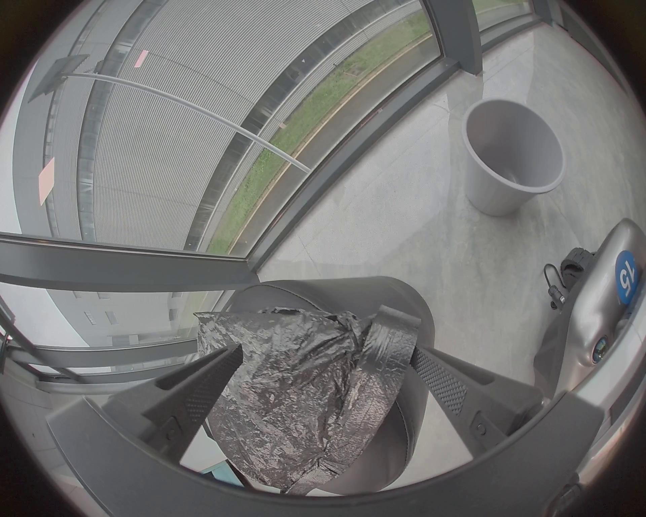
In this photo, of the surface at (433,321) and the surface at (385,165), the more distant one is the surface at (385,165).
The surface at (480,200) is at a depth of 0.33 meters.
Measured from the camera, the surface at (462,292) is 0.41 meters away.
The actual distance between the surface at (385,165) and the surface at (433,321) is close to 0.55 meters.
